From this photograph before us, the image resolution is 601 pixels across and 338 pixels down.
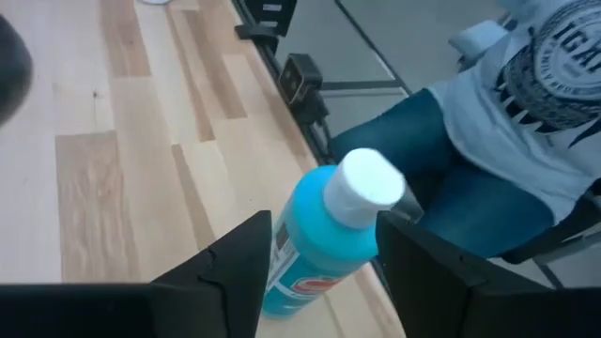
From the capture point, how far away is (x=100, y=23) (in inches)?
14.22

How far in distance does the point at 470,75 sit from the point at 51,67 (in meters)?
0.82

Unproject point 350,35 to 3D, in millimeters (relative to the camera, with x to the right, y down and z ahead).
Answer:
(374, -1058, 2341)

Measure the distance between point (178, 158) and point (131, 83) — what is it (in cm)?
11.1

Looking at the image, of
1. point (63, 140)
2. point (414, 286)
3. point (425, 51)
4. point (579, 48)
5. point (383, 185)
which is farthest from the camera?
point (425, 51)

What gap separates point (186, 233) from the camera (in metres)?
0.25

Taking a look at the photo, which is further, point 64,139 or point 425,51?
point 425,51

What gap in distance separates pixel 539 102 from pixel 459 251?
70.4cm

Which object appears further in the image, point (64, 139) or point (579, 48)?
point (579, 48)

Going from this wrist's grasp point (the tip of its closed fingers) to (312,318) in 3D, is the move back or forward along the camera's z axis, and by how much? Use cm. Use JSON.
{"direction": "forward", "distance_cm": 13.3}

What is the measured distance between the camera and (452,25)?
3130mm

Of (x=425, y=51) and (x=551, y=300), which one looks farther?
(x=425, y=51)

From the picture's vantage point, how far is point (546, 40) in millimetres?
586

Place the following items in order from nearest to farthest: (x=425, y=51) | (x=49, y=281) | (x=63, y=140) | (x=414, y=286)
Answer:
(x=414, y=286) → (x=49, y=281) → (x=63, y=140) → (x=425, y=51)

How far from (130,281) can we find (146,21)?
33.2 cm

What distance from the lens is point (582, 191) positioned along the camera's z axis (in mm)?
657

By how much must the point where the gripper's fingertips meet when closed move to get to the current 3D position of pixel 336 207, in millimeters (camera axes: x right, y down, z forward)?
(4, -4, 15)

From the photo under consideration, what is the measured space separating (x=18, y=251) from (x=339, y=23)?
2578 mm

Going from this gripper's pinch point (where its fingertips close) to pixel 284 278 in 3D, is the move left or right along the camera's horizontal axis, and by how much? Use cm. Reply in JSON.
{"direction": "left", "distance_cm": 2.0}

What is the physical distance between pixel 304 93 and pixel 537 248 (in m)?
0.84

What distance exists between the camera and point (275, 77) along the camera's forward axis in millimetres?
403

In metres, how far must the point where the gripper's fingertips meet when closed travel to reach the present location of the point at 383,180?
0.03

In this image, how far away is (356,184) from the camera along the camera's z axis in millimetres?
116

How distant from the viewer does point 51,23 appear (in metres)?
0.34

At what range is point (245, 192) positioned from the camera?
11.39 inches

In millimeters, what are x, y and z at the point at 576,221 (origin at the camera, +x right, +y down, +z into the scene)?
(677, 121, 744)

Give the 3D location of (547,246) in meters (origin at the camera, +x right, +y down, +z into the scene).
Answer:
(0.653, 0.198, 0.802)
